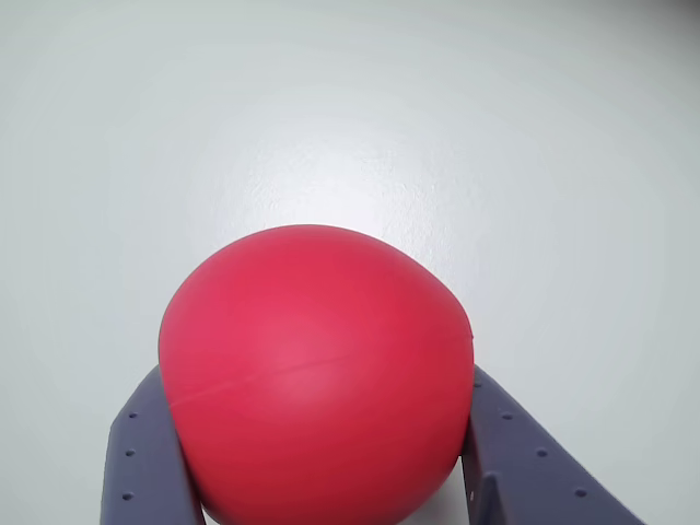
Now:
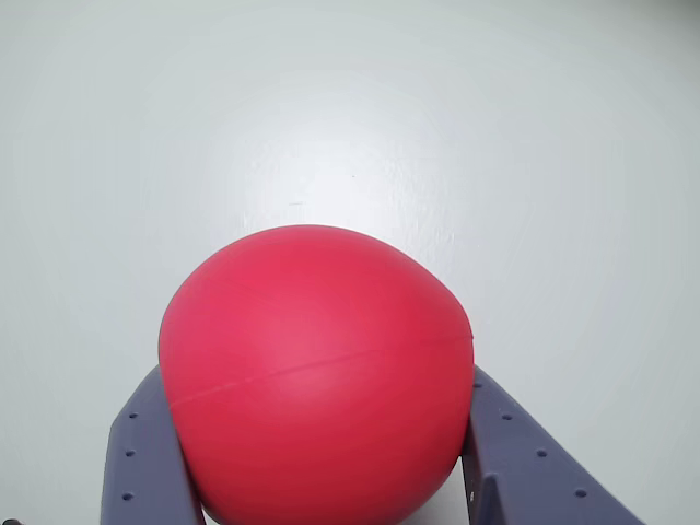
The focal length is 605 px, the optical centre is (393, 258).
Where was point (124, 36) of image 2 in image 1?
[90, 85]
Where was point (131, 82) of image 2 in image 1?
[99, 143]
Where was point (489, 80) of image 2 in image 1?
[511, 146]
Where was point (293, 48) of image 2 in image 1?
[282, 105]
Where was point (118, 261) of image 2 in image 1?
[94, 357]
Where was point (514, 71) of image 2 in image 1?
[540, 134]
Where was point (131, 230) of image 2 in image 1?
[106, 322]
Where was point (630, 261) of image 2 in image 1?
[661, 357]
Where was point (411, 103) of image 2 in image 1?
[421, 176]
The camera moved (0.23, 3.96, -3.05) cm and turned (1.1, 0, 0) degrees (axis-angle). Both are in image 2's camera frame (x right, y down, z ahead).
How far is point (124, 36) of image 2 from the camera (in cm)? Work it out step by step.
Match in image 1: (90, 85)
Lens distortion: too large to triangulate
Depth ≈ 25.3 cm
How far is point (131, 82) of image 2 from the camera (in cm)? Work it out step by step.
Match in image 1: (99, 143)
Lens distortion: too large to triangulate
Depth ≈ 24.6 cm
